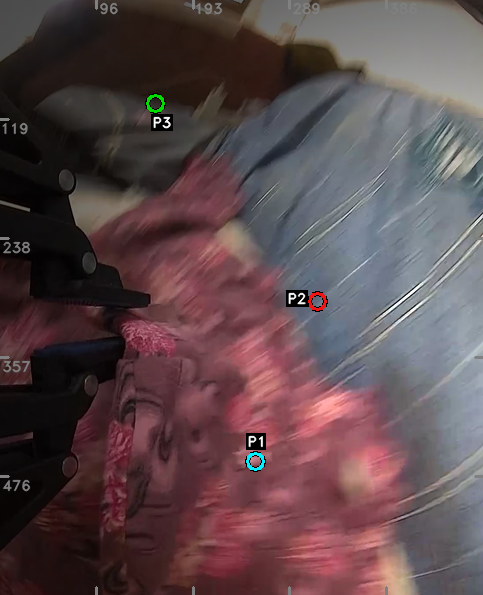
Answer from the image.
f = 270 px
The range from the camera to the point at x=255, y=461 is 5 inches.
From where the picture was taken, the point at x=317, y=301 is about 11 inches away.
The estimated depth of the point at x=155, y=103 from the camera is 19 inches.
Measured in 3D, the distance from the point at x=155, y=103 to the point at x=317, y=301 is 22 inches.
